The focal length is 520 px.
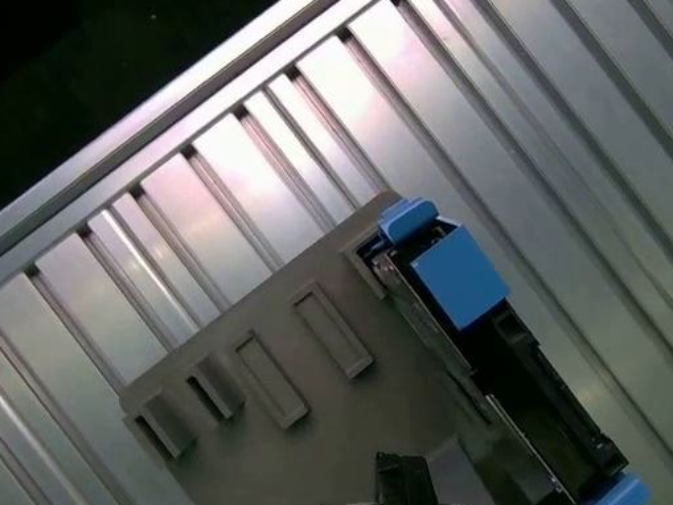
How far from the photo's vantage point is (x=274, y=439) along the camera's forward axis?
1.017ft

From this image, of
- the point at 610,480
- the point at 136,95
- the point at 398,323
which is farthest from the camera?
the point at 136,95

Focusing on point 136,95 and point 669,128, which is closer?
point 669,128

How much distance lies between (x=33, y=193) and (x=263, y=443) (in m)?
0.203

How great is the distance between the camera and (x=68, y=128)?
3.807ft

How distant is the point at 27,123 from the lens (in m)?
1.165

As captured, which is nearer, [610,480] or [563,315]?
[610,480]

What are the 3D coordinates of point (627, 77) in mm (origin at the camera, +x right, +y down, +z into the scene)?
(180, -109, 312)

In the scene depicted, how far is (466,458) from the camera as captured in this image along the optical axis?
280 mm

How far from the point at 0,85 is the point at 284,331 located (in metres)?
1.177

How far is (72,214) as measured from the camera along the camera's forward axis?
1.064ft

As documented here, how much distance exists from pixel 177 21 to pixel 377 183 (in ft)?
3.349

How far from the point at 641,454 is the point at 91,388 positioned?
0.339 m

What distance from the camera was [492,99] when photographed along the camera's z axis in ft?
1.039

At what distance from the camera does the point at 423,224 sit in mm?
158

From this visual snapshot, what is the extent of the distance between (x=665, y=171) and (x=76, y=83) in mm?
1188

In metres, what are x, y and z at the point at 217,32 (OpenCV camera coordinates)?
(-0.257, -0.477, 1.149)

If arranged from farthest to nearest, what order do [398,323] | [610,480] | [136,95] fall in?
[136,95]
[398,323]
[610,480]

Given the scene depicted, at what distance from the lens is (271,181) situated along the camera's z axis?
320 millimetres

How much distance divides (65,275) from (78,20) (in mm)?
1062

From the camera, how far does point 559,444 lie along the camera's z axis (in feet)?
0.523

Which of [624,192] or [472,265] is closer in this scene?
[472,265]

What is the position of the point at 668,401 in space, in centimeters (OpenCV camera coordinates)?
(20.6, 9.2, 30.9)
